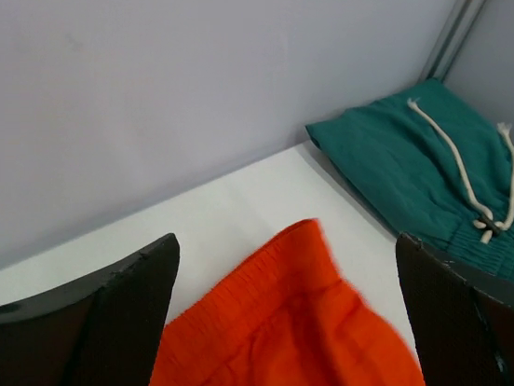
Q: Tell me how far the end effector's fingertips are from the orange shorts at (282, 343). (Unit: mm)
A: approx 149 mm
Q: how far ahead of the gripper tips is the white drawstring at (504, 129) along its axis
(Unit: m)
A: Around 0.281 m to go.
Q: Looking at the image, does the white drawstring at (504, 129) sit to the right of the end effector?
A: Yep
